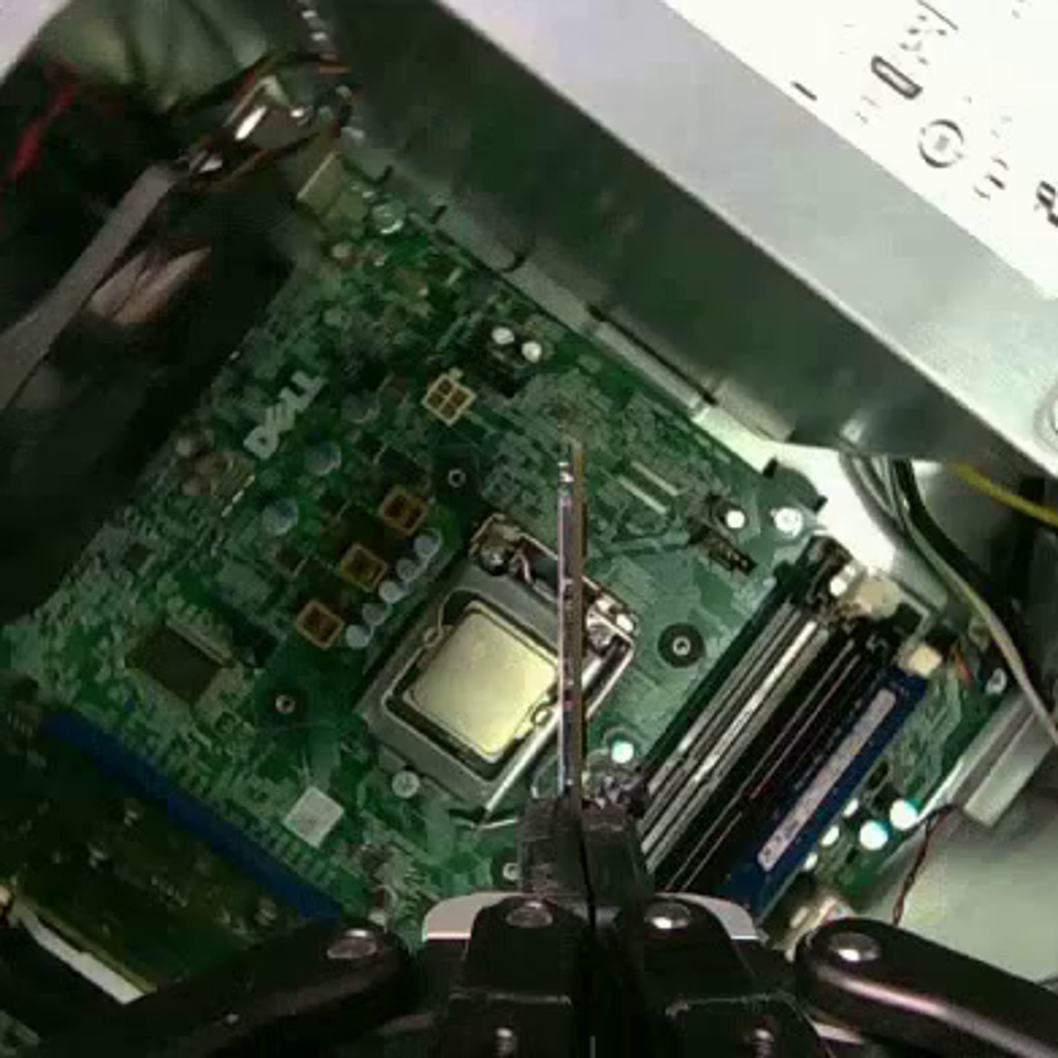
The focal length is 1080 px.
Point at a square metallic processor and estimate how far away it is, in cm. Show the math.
Position in the image: (488, 677)
Opposite edges: (449, 734), (523, 633)
Size in the image = √((523 - 449)² + (734 - 633)²) = 125 px
Physical size ≈ 3.3 cm
Distance = focal length · physical size / size in the image = 1080 · 3.3 / 125 = 28.5 cm
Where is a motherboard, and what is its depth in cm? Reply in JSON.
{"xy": [271, 718], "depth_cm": 28.4}
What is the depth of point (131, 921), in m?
0.276
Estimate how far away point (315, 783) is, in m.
0.284
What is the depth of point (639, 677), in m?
0.287
